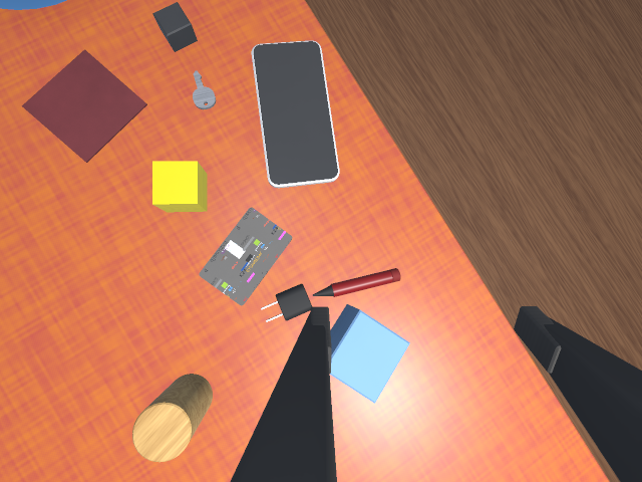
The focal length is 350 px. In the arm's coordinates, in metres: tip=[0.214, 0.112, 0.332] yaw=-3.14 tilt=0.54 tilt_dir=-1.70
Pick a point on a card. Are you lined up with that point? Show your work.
Card: pixel (246, 256)
Where the gripper would land: (329, 289)
Error right in the image ≈ -0.084 m
Error up in the image ≈ 0.033 m
Image right, in the arm's axes = (cos(yaw), sin(yaw)) = (cos(-3.14), sin(-3.14)) = (-1.000, -0.002)
Image up, in the arm's axes = (-sin(yaw), cos(yaw)) = (0.002, -1.000)
Move = error right × image right + error up × image up = -0.084 × (-1.000, -0.002) + 0.033 × (0.002, -1.000) = (0.084, -0.033) m
New position = tip + move = (0.214, 0.112) + (0.084, -0.033) = (0.298, 0.079) m
Distance to move = √(0.084² + (-0.033)²) = 0.090 m
Lined up (within 0.02 m)? 0.090 ≥ 0.02, so no
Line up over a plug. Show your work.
Plug: pixel (292, 302)
Where the gripper would land: (329, 289)
Error right in the image ≈ -0.038 m
Error up in the image ≈ -0.012 m
Image right, in the arm's axes = (cos(yaw), sin(yaw)) = (cos(-3.14), sin(-3.14)) = (-1.000, -0.002)
Image up, in the arm's axes = (-sin(yaw), cos(yaw)) = (0.002, -1.000)
Move = error right × image right + error up × image up = -0.038 × (-1.000, -0.002) + (-0.012) × (0.002, -1.000) = (0.038, 0.012) m
New position = tip + move = (0.214, 0.112) + (0.038, 0.012) = (0.252, 0.124) m
Distance to move = √(0.038² + 0.012²) = 0.040 m
Lined up before the move (within 0.02 m)? 0.040 ≥ 0.02, so no
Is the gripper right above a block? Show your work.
Block: pixel (364, 352)
Where the gripper would land: (329, 289)
Error right in the image ≈ 0.022 m
Error up in the image ≈ -0.050 m
Image right, in the arm's axes = (cos(yaw), sin(yaw)) = (cos(-3.14), sin(-3.14)) = (-1.000, -0.002)
Image up, in the arm's axes = (-sin(yaw), cos(yaw)) = (0.002, -1.000)
Move = error right × image right + error up × image up = 0.022 × (-1.000, -0.002) + (-0.050) × (0.002, -1.000) = (-0.022, 0.050) m
New position = tip + move = (0.214, 0.112) + (-0.022, 0.050) = (0.192, 0.162) m
Distance to move = √((-0.022)² + 0.050²) = 0.055 m
Lined up (within 0.02 m)? 0.055 ≥ 0.02, so no
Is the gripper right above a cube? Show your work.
Cube: pixel (180, 187)
Where the gripper would land: (329, 289)
Error right in the image ≈ -0.140 m
Error up in the image ≈ 0.092 m
Image right, in the arm's axes = (cos(yaw), sin(yaw)) = (cos(-3.14), sin(-3.14)) = (-1.000, -0.002)
Image up, in the arm's axes = (-sin(yaw), cos(yaw)) = (0.002, -1.000)
Move = error right × image right + error up × image up = -0.140 × (-1.000, -0.002) + 0.092 × (0.002, -1.000) = (0.140, -0.092) m
New position = tip + move = (0.214, 0.112) + (0.140, -0.092) = (0.354, 0.020) m
Distance to move = √(0.140² + (-0.092)²) = 0.168 m
Lined up (within 0.02 m)? 0.168 ≥ 0.02, so no
